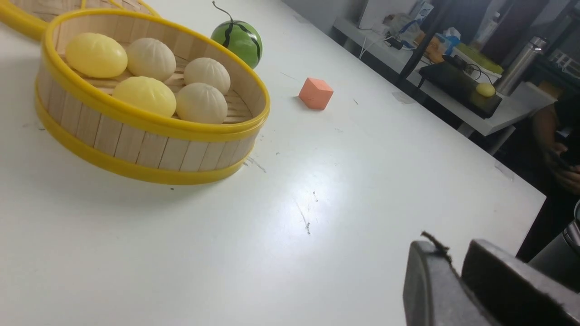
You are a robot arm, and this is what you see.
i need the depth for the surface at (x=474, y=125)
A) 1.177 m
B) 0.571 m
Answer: A
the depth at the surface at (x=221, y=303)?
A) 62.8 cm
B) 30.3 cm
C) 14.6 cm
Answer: B
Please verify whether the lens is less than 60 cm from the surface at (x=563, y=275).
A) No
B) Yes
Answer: B
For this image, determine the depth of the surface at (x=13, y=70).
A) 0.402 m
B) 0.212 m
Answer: A
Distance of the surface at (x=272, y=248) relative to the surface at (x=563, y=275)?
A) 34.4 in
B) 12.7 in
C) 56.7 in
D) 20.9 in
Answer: B
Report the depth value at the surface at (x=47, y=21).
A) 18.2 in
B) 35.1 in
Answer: A
